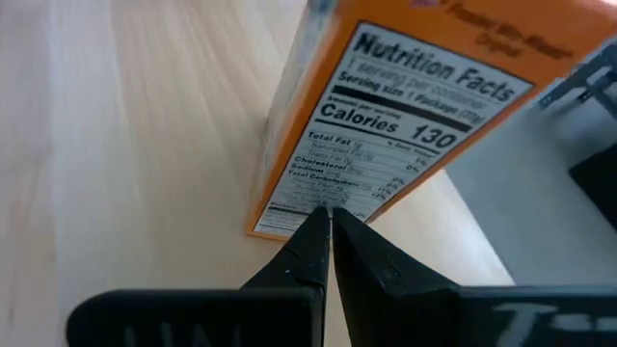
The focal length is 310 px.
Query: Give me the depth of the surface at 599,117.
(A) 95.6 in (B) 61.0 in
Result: A
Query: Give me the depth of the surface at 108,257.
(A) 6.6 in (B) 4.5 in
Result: B
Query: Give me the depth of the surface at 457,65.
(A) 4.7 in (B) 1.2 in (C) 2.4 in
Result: C
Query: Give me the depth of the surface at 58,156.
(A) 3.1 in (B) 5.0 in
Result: B
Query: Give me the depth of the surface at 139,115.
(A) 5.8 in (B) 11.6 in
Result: A
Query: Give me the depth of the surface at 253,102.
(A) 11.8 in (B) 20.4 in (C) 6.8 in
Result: C
